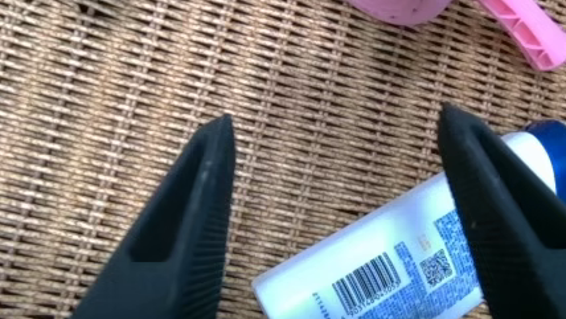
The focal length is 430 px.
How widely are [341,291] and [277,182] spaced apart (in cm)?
5.9

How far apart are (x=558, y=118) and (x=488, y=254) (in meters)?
0.181

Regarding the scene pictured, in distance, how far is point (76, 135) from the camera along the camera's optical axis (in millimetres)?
186

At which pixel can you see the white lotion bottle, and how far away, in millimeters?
(415, 274), 170 millimeters

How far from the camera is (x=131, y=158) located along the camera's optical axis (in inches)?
7.46

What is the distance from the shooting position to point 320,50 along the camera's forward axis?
0.209 meters

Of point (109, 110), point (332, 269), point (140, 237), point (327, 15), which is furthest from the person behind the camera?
point (327, 15)

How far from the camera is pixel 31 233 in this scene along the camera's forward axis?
0.180 m

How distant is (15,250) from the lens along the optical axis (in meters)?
0.179

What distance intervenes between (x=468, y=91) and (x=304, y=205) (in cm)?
10.8

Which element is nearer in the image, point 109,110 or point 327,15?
point 109,110

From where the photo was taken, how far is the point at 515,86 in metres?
0.228

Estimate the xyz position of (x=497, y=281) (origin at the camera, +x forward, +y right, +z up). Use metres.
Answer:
(0.090, 0.046, -0.026)

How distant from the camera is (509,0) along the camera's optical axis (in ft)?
0.624

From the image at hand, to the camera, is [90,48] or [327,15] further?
[327,15]

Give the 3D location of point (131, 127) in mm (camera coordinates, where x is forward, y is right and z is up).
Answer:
(191, -66, 14)

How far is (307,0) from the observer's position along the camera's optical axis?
21.0 cm

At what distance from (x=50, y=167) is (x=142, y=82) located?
5.2 centimetres
